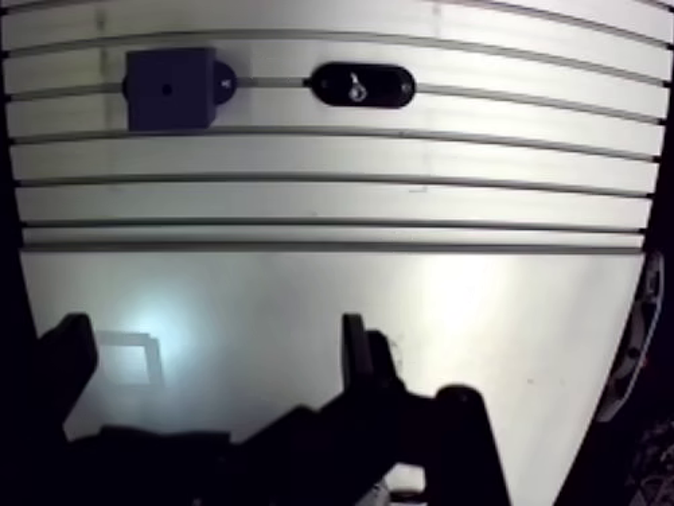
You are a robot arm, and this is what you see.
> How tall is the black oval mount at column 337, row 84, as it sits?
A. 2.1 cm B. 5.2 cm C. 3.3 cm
B. 5.2 cm
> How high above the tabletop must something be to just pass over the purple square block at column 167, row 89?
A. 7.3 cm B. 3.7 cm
A. 7.3 cm
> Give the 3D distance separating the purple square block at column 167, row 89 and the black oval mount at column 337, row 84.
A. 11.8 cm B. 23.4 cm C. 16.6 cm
C. 16.6 cm
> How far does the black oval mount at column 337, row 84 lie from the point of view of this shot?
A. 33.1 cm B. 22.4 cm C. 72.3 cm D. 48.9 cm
D. 48.9 cm
